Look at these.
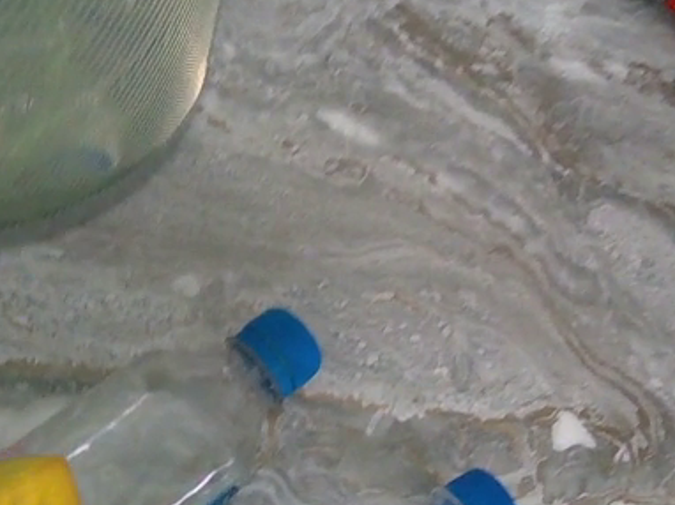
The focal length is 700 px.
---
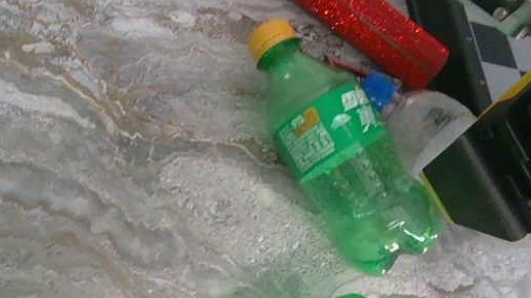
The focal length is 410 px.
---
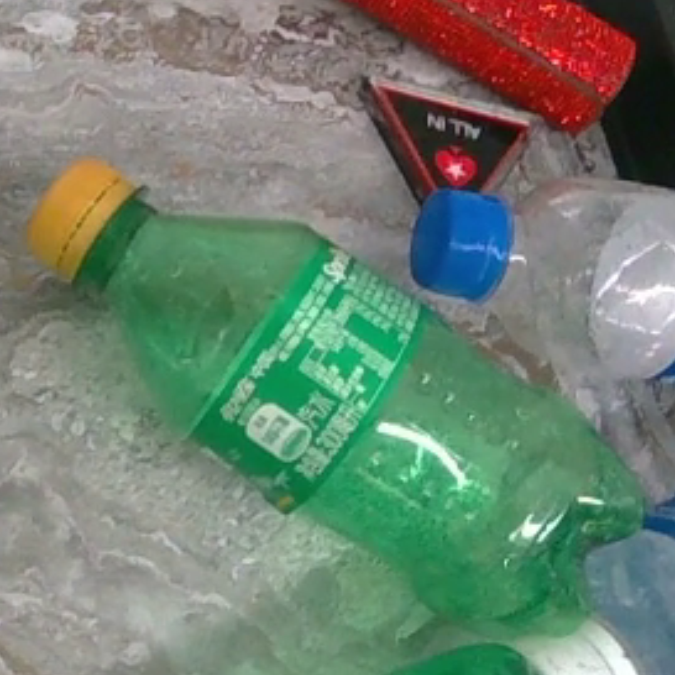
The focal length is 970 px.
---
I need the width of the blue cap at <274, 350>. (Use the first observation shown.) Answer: Somewhere near 22 mm.
